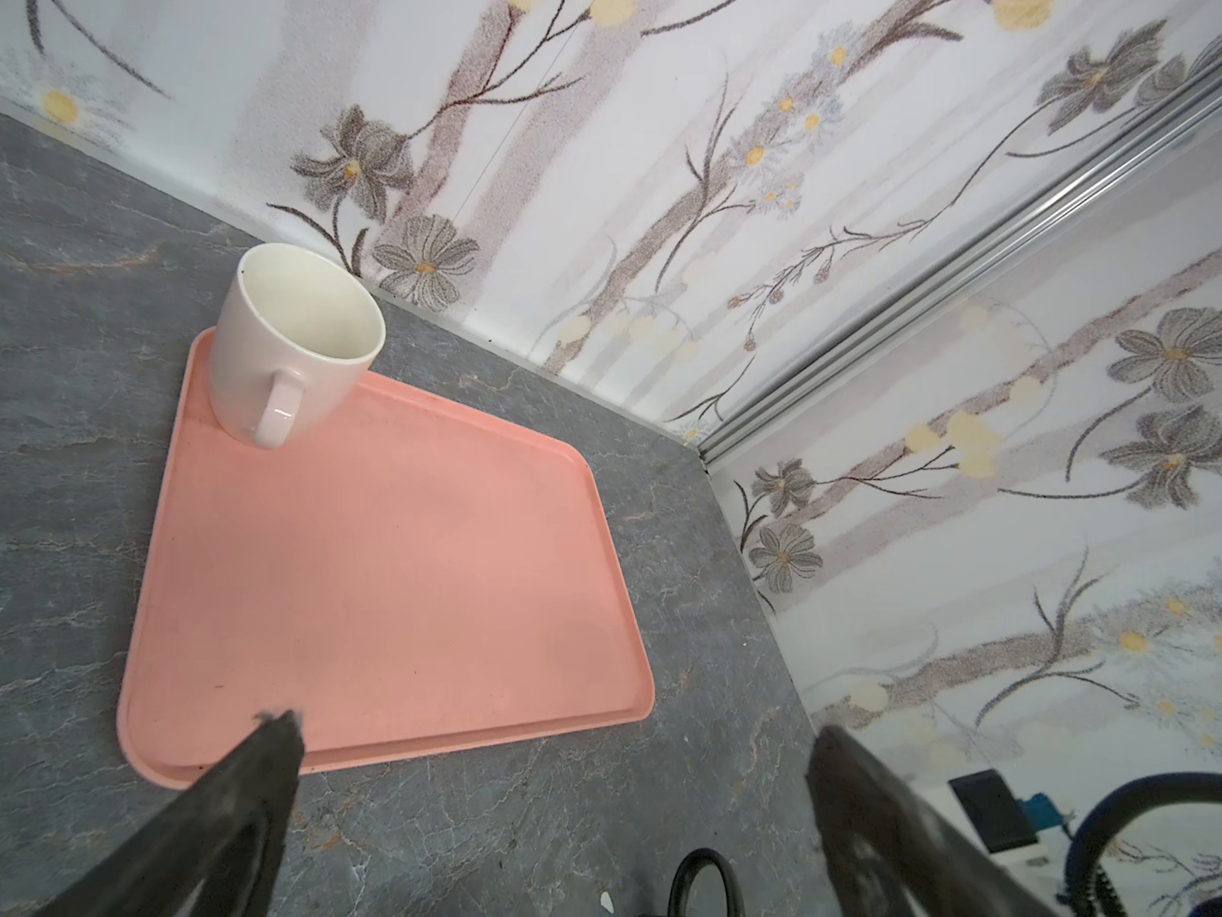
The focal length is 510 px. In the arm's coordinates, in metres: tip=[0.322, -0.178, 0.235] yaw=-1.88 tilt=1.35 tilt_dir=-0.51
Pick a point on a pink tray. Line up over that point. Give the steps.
Pink tray: at (386, 578)
Where the gripper would land: (184, 907)
Offset right in the picture ≈ 0.048 m
Offset up in the picture ≈ 0.163 m
Picture right, in the arm's axes = (cos(yaw), sin(yaw)) = (cos(-1.88), sin(-1.88)) = (-0.304, -0.953)
Picture up, in the arm's axes = (-sin(yaw), cos(yaw)) = (0.953, -0.304)
Move = offset right * picture right + offset up * picture up = 0.048 * (-0.304, -0.953) + 0.163 * (0.953, -0.304) = (0.141, -0.095) m
Target = tip + move = (0.322, -0.178) + (0.141, -0.095) = (0.463, -0.273) m
Distance to move = sqrt(0.141^2 + (-0.095)^2) = 0.170 m
Lined up before the move (within 0.02 m)? 0.170 >= 0.02, so no
